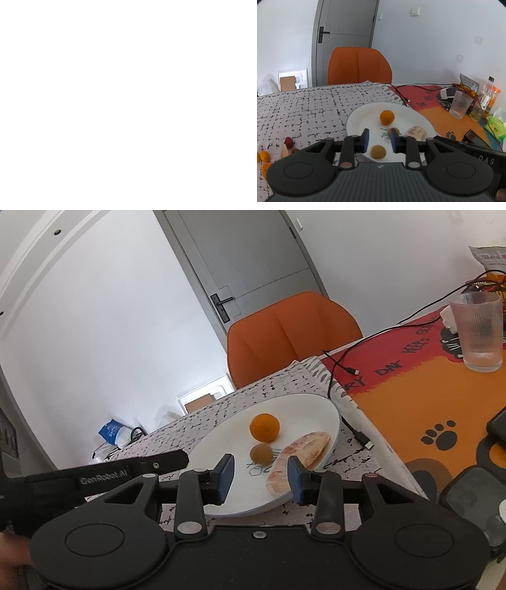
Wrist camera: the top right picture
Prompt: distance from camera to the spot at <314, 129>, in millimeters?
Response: The spot at <314, 129> lies at roughly 241 millimeters from the camera.

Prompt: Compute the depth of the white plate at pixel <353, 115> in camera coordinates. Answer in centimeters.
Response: The distance between the lens and the white plate at pixel <353, 115> is 26 centimeters.

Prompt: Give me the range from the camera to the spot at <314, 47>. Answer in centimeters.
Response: The distance from the camera to the spot at <314, 47> is 123 centimeters.

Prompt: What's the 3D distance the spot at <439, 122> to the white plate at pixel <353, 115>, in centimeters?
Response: The white plate at pixel <353, 115> lies at a distance from the spot at <439, 122> of about 29 centimeters.

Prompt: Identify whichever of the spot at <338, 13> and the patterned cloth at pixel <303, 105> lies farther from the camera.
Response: Comparing the patterned cloth at pixel <303, 105> and the spot at <338, 13>, the more distant object is the spot at <338, 13>.

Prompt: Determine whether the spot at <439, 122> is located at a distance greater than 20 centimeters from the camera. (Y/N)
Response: Y.

